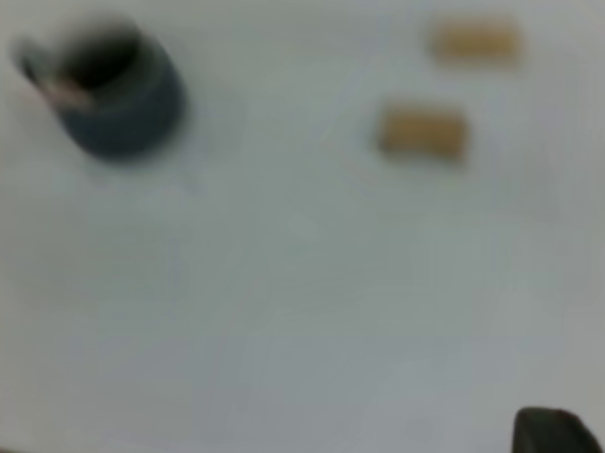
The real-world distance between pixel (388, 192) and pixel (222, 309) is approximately 15 centimeters.
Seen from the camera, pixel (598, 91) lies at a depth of 66 centimeters.
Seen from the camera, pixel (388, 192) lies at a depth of 64 centimeters.
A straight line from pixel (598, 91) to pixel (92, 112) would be 36 centimeters long.
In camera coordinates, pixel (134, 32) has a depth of 64 centimeters.
